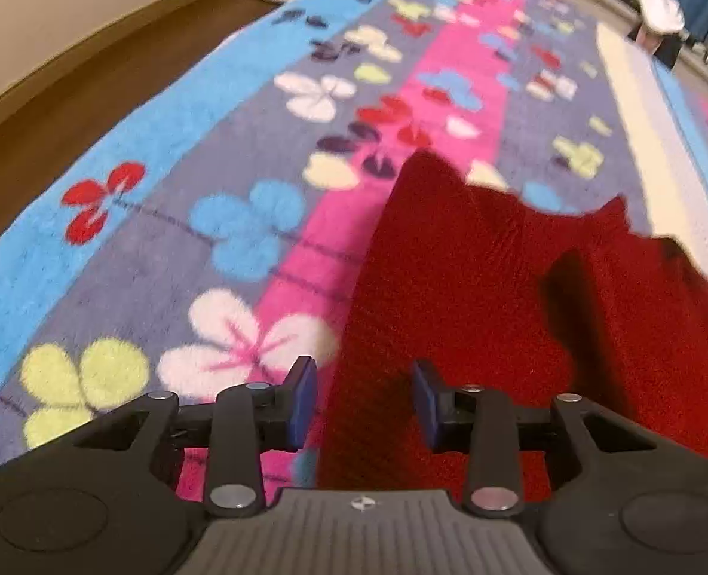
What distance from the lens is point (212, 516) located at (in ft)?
0.192

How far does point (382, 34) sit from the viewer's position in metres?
0.456

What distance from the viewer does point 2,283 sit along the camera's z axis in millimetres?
187

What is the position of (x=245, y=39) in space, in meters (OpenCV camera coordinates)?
(-0.111, -0.245, 0.385)

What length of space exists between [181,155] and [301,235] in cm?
9.9

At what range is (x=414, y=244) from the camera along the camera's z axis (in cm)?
20.5

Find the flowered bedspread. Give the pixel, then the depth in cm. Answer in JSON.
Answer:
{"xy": [236, 147], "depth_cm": 28.4}

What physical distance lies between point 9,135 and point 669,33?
2269 millimetres

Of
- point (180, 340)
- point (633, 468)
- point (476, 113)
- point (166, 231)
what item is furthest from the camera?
point (476, 113)

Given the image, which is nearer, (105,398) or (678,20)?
(105,398)

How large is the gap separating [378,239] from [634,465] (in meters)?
0.155

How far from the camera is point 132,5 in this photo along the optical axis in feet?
3.413

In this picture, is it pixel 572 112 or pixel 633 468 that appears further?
pixel 572 112

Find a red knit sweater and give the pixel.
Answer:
(474,278)

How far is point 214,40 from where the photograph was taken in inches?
47.12

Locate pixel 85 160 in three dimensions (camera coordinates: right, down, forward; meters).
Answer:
(-0.181, -0.082, 0.251)

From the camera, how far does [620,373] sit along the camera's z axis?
188mm

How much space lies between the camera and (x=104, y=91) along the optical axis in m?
0.958

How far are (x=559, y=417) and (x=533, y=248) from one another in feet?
0.666
